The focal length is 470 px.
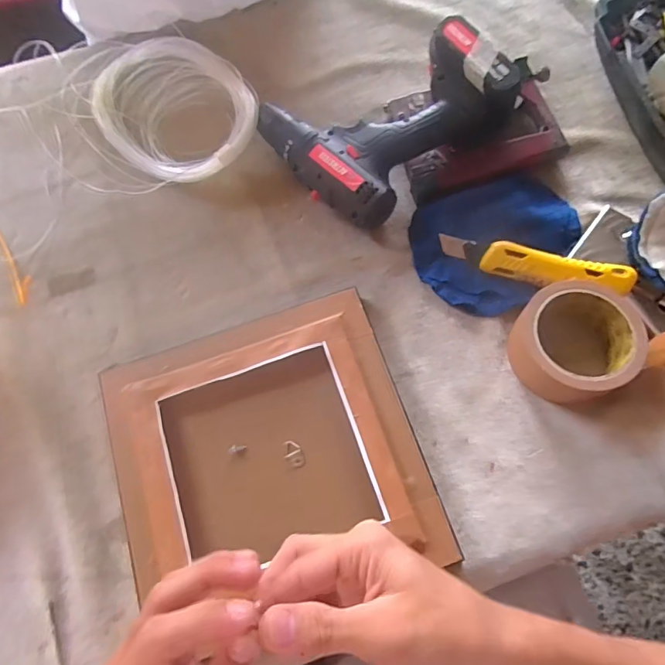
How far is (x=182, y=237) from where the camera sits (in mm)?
496

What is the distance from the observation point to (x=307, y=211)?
50.3cm

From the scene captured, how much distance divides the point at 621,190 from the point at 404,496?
1.270 ft

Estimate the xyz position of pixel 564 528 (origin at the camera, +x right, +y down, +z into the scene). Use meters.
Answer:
(0.189, 0.160, 0.382)

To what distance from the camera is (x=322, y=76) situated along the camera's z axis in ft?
1.825

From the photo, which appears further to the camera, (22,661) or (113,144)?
(113,144)

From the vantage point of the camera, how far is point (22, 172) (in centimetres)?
53.0

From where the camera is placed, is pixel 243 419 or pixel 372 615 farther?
pixel 243 419

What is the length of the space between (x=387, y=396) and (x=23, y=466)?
0.331m

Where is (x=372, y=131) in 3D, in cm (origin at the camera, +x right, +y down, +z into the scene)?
(4.0, -20.3, 47.3)

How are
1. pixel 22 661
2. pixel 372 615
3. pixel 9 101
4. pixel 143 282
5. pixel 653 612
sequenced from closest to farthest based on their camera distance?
pixel 372 615
pixel 22 661
pixel 143 282
pixel 9 101
pixel 653 612

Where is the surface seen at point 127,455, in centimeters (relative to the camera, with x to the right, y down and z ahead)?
(-17.5, 10.5, 40.0)

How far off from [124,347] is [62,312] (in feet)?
0.262

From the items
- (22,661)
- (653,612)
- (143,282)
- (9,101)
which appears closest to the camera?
(22,661)

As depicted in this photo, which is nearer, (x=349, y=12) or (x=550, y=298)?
(x=550, y=298)

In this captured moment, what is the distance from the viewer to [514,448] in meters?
0.406

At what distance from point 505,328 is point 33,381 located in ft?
1.485

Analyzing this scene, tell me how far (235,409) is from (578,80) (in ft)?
1.739

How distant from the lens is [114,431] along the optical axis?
0.410m

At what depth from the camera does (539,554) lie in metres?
0.379

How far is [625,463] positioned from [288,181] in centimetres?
41.7

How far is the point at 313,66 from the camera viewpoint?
559 mm

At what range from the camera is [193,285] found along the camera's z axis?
0.479m
